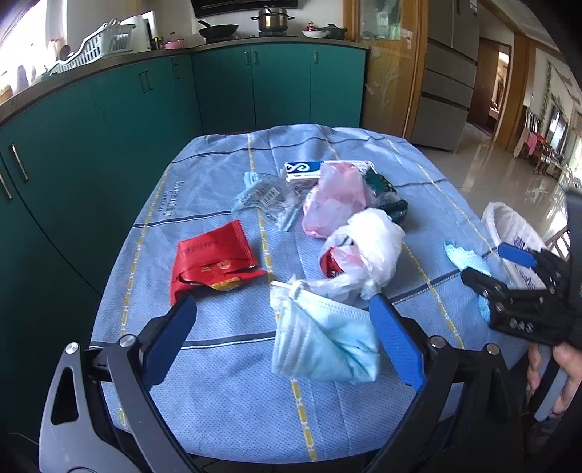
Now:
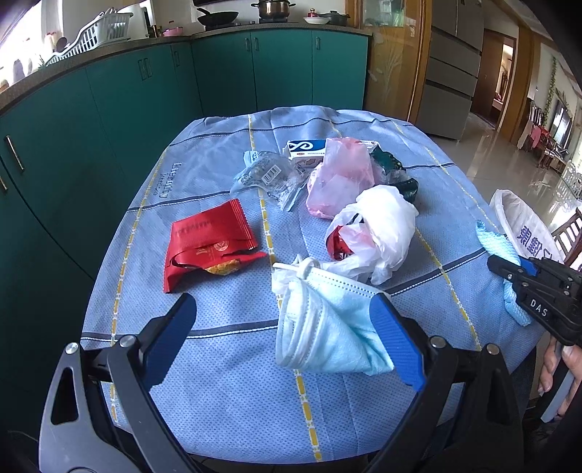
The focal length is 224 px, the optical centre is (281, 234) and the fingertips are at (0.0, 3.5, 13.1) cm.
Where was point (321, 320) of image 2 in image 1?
[306, 336]
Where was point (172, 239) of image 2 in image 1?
[178, 257]
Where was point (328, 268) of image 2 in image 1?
[321, 286]
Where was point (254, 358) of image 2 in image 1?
[254, 366]
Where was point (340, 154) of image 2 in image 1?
[334, 179]
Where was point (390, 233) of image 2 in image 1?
[377, 254]
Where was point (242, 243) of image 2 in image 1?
[243, 262]
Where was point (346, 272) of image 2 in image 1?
[337, 289]
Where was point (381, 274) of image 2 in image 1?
[369, 290]
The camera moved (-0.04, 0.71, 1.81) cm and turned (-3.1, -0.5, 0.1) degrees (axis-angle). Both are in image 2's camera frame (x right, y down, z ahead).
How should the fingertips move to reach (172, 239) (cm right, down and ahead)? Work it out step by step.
Match in image 1: (178, 257)
Lens distortion: small
Corrected for the turn = (178, 257) rotated by (3.1, 0.5, -0.1) degrees = (181, 245)
Disparity in x = 181 - 172 = 9 px, too small to triangulate
Depth by eye: about 17.9 cm
Right of the camera: about -9.5 cm
Down from the camera: about 0.5 cm
From the fingertips = (right, down, depth) - fingertips = (-9.5, 0.5, 17.9) - (0.0, 3.5, 13.1) = (-9.5, -3.0, 4.8) cm
Is that point where the fingertips would close? no
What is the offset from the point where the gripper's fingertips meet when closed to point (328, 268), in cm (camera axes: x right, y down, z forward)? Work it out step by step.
Match in image 1: (321, 286)
Lens distortion: small
Corrected for the turn = (321, 286) rotated by (3.1, 0.5, -0.1) degrees = (323, 273)
Disparity in x = 323 - 328 = -5 px, too small to triangulate
Depth by eye: about 16.2 cm
Right of the camera = (x - centre x) * depth / focal length = (328 - 281) * 16.2 / 224 = 3.4 cm
Down from the camera = (y - centre y) * depth / focal length = (268 - 234) * 16.2 / 224 = 2.5 cm
From the fingertips = (right, down, depth) - fingertips = (3.4, 2.5, 16.2) - (0.0, 3.5, 13.1) = (3.4, -1.0, 3.1) cm
Is that point where the fingertips would close? no
